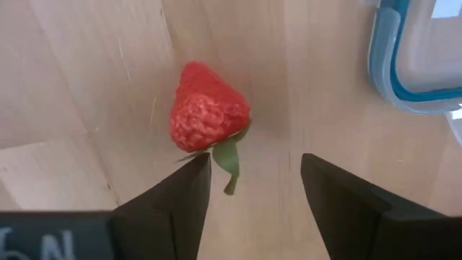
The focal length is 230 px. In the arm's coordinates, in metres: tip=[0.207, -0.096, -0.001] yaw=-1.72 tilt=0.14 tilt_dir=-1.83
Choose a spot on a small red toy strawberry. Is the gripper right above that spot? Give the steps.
Small red toy strawberry: pixel (211, 110)
Where the gripper would land: (248, 157)
Gap right in the image ≈ -0.020 m
Gap up in the image ≈ 0.035 m
Image right, in the arm's axes = (cos(yaw), sin(yaw)) = (cos(-1.72), sin(-1.72)) = (-0.149, -0.989)
Image up, in the arm's axes = (-sin(yaw), cos(yaw)) = (0.989, -0.149)
Move = gap right · image right + gap up · image up = -0.020 · (-0.149, -0.989) + 0.035 · (0.989, -0.149) = (0.038, 0.015) m
New position = tip + move = (0.207, -0.096) + (0.038, 0.015) = (0.245, -0.081) m
Distance to move = √(0.038² + 0.015²) = 0.041 m
Lined up (within 0.02 m)? 0.041 ≥ 0.02, so no
